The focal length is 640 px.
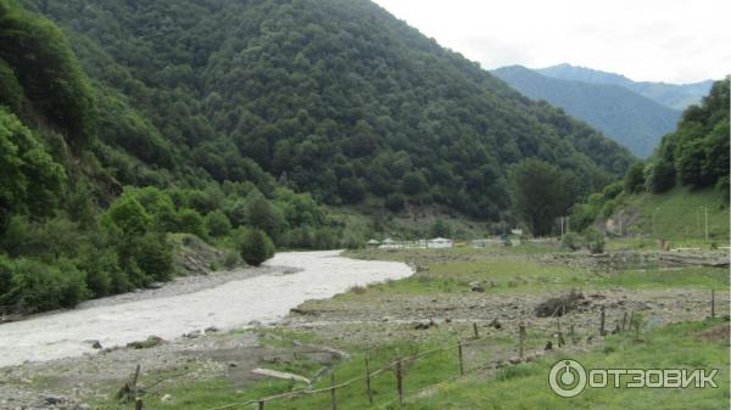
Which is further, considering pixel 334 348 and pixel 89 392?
pixel 334 348

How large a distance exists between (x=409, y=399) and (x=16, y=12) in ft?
268

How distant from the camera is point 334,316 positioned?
129 feet

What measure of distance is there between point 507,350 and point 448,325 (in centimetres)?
843

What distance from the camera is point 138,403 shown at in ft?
44.3

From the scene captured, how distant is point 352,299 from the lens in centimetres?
4766

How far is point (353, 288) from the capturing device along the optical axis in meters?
53.3

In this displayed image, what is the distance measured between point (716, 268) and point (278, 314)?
36578 mm

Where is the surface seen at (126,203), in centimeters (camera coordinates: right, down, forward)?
(-2807, -14, 7494)

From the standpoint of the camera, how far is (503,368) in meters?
18.9

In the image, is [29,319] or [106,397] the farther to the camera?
[29,319]

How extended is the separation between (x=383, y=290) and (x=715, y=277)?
2497cm

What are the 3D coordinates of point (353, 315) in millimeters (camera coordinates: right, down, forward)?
(-712, 6819, 39312)

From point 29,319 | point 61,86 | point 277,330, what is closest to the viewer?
point 277,330

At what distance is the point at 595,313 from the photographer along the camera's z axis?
31.9m

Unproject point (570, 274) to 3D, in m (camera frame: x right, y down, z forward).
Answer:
(18.52, 6.26, 57.66)

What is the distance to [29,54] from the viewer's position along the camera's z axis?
259ft

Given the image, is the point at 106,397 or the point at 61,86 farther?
the point at 61,86

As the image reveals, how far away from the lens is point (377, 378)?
21.1m

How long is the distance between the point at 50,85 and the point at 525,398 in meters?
80.1

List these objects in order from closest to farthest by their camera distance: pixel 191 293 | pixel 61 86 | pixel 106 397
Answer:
pixel 106 397, pixel 191 293, pixel 61 86

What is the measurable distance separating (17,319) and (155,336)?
1373 centimetres

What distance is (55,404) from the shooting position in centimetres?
1970
